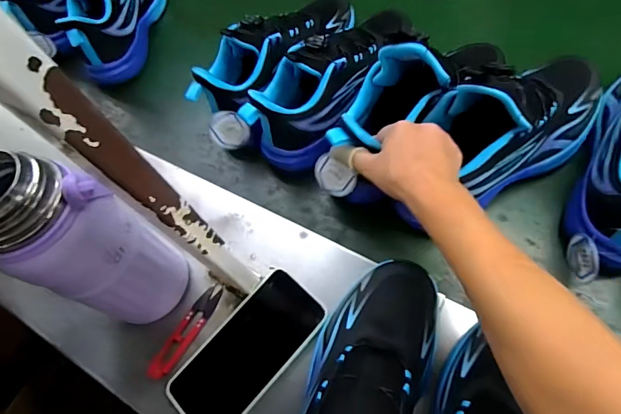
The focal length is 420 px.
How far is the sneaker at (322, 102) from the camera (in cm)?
52.3
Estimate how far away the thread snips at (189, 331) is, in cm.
42.9
